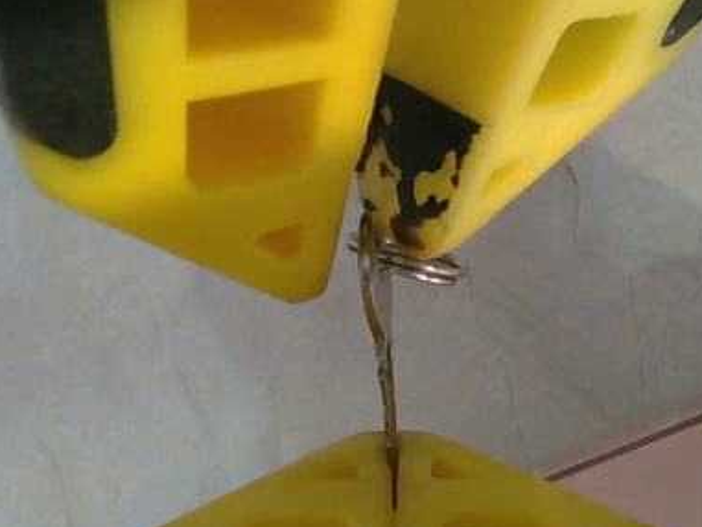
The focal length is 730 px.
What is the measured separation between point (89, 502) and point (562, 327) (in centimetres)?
30.5

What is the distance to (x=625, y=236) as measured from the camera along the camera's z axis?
0.775 ft

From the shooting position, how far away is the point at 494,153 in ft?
0.218

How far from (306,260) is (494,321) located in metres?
0.209

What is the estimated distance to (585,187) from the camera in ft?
0.804

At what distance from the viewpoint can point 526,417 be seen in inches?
10.19

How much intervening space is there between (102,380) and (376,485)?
377mm

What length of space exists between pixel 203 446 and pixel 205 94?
1.130ft

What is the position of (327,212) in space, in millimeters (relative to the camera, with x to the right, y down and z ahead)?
(-2, -4, 63)

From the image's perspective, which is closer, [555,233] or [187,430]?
[555,233]

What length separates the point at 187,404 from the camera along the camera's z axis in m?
0.376

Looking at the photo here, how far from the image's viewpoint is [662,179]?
0.228 meters

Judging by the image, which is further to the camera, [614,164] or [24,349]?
[24,349]

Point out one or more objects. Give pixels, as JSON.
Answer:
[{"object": "thin grey key", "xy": [384, 365]}]

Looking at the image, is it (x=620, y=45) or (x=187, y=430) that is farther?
(x=187, y=430)

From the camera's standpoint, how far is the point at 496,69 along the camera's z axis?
6.0 centimetres

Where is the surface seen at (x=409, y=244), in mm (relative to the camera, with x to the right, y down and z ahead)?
(7, -2, 82)

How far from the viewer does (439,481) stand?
7.7cm
